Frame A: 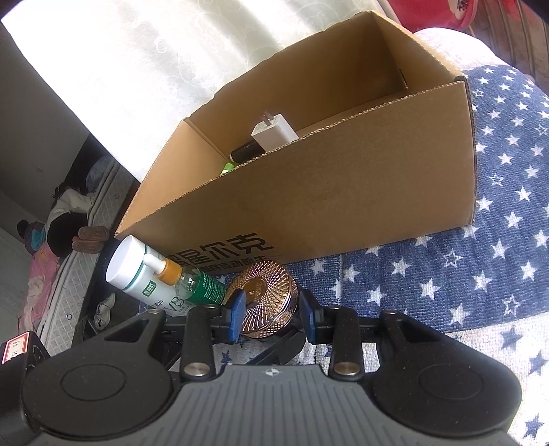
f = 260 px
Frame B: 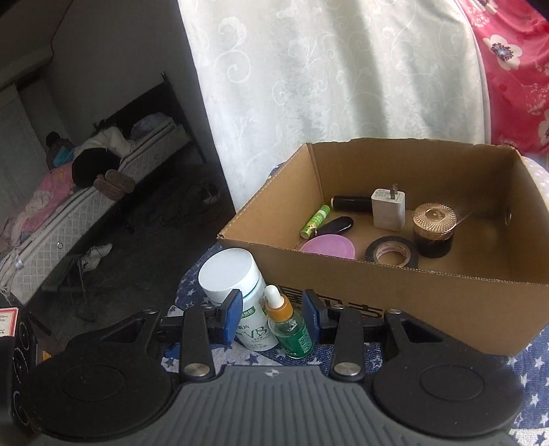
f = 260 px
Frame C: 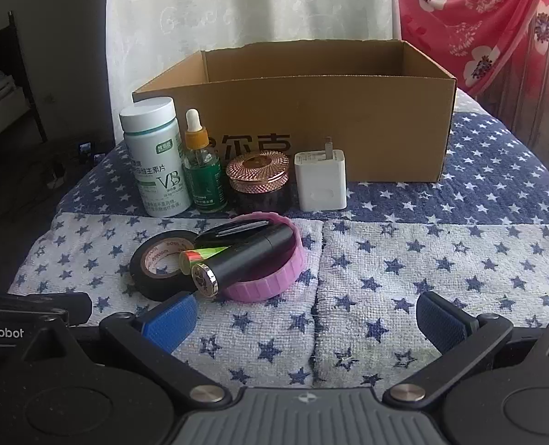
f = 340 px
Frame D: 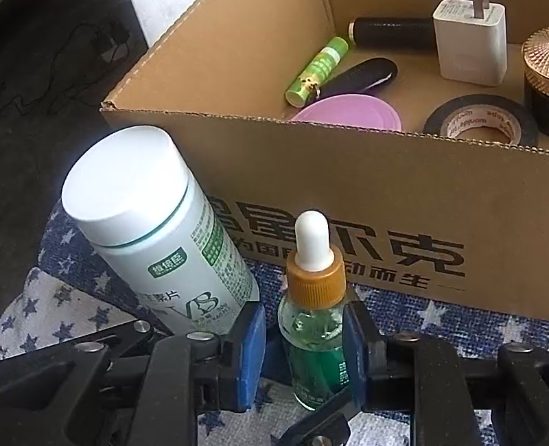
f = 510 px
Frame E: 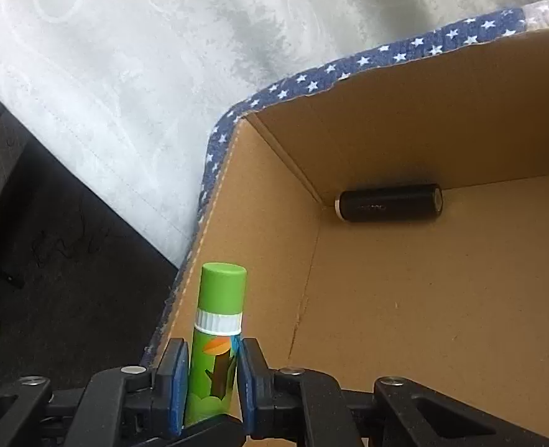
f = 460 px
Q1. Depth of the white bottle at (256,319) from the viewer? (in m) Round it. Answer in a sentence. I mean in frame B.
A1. Along the camera's viewing axis, the white bottle at (256,319) is 0.22 m out.

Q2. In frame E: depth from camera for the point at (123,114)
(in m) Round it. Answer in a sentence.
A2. Along the camera's viewing axis, the point at (123,114) is 0.42 m out.

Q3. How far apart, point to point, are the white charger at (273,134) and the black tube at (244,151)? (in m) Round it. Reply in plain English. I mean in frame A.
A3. Straight-line distance, the white charger at (273,134) to the black tube at (244,151): 0.08 m.

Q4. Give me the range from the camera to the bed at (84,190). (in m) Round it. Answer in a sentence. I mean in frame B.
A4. From the lens, the bed at (84,190) is about 1.41 m away.

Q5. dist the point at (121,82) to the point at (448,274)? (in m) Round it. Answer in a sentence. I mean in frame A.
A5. The segment joining the point at (121,82) and the point at (448,274) has a length of 0.61 m.

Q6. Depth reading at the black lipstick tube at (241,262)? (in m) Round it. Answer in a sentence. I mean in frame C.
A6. The black lipstick tube at (241,262) sits 0.21 m from the camera.

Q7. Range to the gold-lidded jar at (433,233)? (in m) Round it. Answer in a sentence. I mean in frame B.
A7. From where the picture was taken, the gold-lidded jar at (433,233) is about 0.24 m away.

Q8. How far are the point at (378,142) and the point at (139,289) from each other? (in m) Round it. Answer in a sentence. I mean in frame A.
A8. As the crow flies, the point at (378,142) to the point at (139,289) is 0.21 m.

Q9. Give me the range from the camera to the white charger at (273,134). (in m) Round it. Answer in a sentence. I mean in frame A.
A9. The white charger at (273,134) is at a depth of 0.29 m.

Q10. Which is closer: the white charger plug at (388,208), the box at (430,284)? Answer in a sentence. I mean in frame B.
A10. Checking the white charger plug at (388,208) against the box at (430,284), the one with less depth is the box.

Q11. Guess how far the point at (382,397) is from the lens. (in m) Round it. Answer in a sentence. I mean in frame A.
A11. The distance from the camera to the point at (382,397) comes out to 0.05 m.

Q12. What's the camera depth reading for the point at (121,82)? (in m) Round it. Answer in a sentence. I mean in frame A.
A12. In camera coordinates, the point at (121,82) has a depth of 0.39 m.

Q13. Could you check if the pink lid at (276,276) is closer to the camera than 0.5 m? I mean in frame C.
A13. yes

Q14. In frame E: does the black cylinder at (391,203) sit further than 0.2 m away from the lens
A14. yes

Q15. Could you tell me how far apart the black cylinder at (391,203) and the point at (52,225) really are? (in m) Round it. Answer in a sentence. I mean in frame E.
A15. The actual distance between the black cylinder at (391,203) and the point at (52,225) is close to 1.80 m.

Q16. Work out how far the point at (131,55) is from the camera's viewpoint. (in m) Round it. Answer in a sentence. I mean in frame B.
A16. The point at (131,55) is at a depth of 1.81 m.

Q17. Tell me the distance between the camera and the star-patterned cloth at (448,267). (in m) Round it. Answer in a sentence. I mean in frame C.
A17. The star-patterned cloth at (448,267) appears at a camera distance of 0.22 m.

